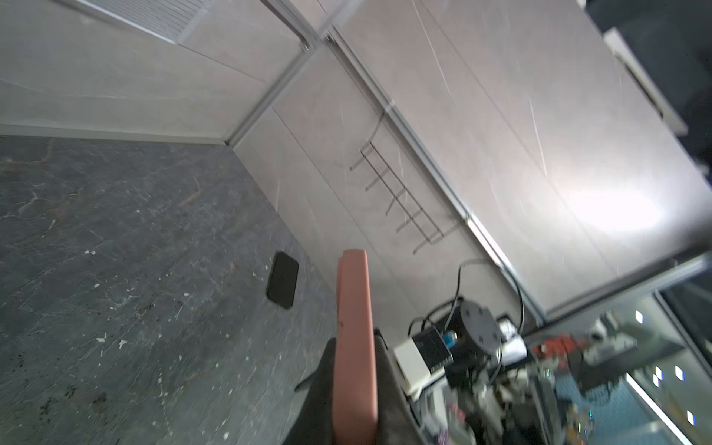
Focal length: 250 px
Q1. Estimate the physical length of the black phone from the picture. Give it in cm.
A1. 14.5 cm.

